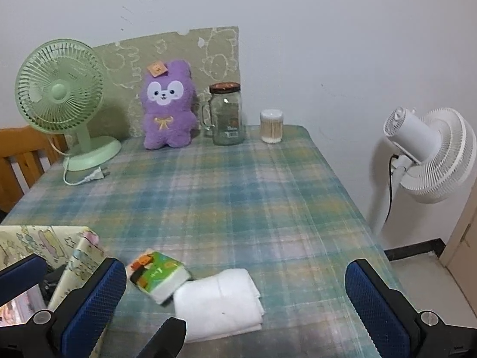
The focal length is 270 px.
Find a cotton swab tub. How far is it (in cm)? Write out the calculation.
Pixel: (272, 126)
Endpoints: (271, 109), (271, 143)
Size in the image = 143 - 109 = 34 px
Actual size ~ 8.3 cm
Depth = focal length * actual size / size in the image = 270 * 8.3 / 34 = 65.9 cm
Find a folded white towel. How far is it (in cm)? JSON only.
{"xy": [219, 304], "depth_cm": 25.5}
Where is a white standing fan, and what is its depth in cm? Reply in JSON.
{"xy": [431, 151], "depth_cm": 56.5}
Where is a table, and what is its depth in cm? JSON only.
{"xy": [237, 199], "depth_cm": 45.2}
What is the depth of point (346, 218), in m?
0.39
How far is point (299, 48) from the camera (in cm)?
62.4
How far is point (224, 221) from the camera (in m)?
0.40
